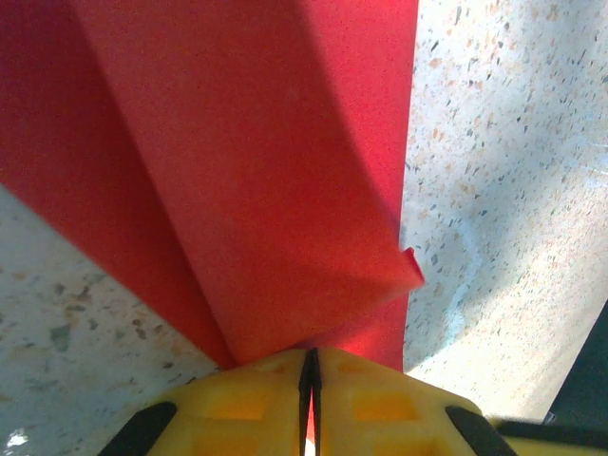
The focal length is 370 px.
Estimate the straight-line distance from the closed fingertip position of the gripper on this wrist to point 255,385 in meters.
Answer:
0.026

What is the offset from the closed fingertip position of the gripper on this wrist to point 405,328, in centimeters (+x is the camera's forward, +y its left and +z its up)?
(3.0, -3.3, 0.1)

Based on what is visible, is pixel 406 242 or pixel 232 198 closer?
pixel 232 198

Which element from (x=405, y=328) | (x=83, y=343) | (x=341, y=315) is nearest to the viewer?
(x=83, y=343)

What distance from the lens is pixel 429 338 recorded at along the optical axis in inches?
5.54

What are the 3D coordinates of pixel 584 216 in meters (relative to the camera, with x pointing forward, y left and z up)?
(0.224, -0.172, 0.007)

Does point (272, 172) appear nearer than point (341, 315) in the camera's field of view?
Yes

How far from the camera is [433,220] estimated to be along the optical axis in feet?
0.355

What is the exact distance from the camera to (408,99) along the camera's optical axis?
80 millimetres

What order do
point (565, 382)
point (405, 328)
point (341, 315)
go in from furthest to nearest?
point (565, 382) > point (405, 328) > point (341, 315)

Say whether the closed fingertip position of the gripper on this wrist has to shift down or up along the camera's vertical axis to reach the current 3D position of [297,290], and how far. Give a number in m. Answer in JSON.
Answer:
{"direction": "up", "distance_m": 0.021}

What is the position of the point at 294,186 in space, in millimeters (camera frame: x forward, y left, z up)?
(68, 2, 8)

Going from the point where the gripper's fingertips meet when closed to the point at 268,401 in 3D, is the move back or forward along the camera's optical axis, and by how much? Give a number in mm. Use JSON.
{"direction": "back", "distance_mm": 28}

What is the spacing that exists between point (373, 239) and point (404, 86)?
0.035 metres

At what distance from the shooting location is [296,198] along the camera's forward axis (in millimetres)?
70

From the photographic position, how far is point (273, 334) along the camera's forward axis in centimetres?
7.9

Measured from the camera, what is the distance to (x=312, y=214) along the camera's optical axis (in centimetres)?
7.4

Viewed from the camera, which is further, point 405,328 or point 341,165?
point 405,328

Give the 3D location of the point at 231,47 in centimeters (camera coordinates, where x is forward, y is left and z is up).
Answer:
(5.2, 1.0, 2.6)

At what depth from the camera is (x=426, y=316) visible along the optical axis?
13.1cm

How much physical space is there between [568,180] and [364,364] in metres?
0.160

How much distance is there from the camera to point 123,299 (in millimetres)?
57

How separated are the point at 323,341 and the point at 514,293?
14.4 cm

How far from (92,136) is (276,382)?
0.052 meters

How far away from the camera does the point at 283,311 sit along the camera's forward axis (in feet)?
0.258

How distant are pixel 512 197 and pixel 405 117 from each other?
83 mm

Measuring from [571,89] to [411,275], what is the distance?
0.324 ft
